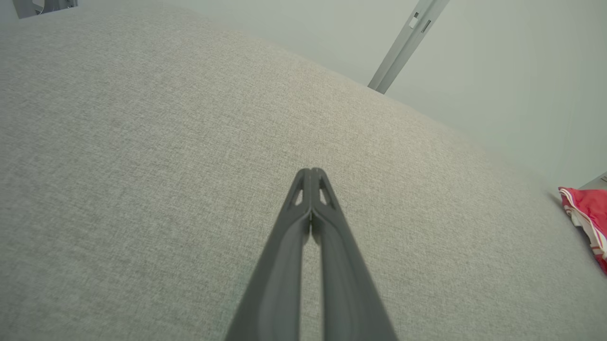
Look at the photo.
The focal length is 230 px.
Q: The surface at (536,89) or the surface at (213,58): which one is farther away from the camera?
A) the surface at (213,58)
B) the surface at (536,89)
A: B) the surface at (536,89)
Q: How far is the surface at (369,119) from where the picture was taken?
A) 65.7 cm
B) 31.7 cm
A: B) 31.7 cm
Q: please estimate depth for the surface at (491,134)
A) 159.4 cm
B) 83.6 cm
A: B) 83.6 cm
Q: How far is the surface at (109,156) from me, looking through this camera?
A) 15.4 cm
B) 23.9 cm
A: A) 15.4 cm
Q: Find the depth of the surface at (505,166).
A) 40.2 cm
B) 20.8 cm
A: A) 40.2 cm
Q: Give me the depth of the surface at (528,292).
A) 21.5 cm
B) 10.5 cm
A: A) 21.5 cm
